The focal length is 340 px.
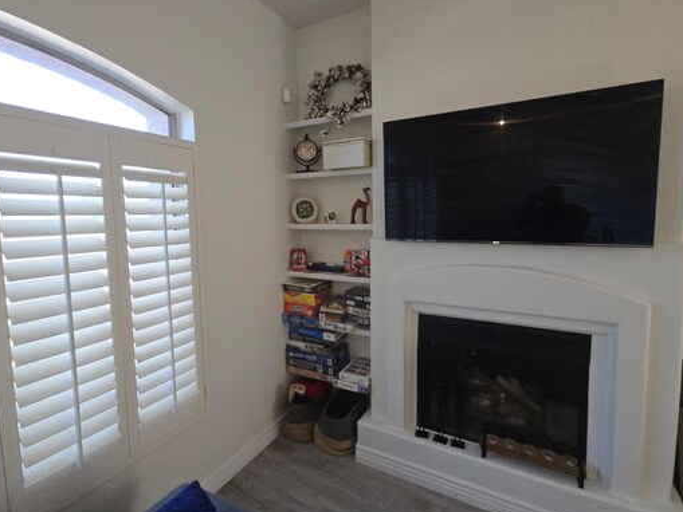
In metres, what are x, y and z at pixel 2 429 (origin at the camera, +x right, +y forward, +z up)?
(-1.06, 1.02, -0.54)

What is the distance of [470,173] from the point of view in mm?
1683

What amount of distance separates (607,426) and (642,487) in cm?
26

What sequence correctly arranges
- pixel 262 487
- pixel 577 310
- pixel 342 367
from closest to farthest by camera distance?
pixel 577 310, pixel 262 487, pixel 342 367

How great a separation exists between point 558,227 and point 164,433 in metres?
2.01

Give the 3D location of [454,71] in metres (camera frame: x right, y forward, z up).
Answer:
(0.58, 1.77, 0.96)

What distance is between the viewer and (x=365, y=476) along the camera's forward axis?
1949 mm

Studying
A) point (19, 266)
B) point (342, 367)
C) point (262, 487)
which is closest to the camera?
point (19, 266)

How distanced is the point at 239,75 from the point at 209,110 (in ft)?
1.15

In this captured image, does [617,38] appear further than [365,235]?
No

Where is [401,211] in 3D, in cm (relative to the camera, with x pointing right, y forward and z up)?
(33, 186, 25)

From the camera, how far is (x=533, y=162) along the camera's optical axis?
61.6 inches

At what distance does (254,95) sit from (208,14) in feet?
1.48

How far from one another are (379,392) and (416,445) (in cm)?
34

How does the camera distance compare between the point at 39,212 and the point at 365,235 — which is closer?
the point at 39,212

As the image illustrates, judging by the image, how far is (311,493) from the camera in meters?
1.82

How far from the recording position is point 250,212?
6.68 feet

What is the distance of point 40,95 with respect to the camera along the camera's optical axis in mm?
1225

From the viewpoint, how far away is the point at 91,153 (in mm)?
1202

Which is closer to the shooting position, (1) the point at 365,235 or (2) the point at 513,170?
(2) the point at 513,170

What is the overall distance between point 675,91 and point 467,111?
0.77m

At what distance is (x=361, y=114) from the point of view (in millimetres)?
2047

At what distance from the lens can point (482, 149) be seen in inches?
64.7
